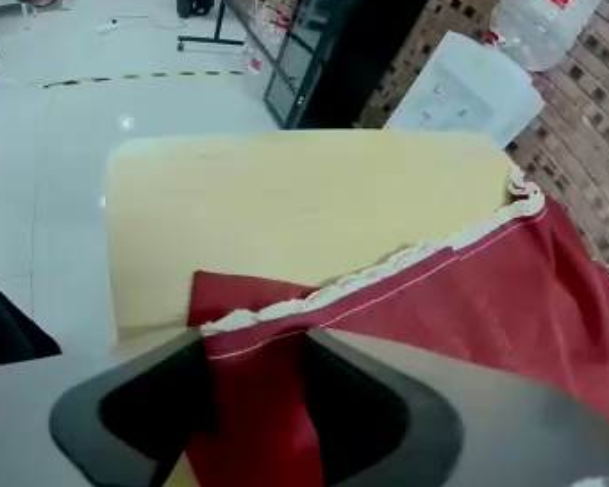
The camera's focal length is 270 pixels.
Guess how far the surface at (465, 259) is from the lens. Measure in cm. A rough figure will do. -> Around 22 cm.
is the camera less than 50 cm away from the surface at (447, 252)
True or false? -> True
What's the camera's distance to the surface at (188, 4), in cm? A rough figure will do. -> I'd say 162 cm.
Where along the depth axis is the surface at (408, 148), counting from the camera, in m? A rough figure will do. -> 0.30 m.
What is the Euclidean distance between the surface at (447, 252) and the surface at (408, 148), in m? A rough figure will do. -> Straight line: 0.15 m.
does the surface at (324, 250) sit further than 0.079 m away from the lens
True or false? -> True
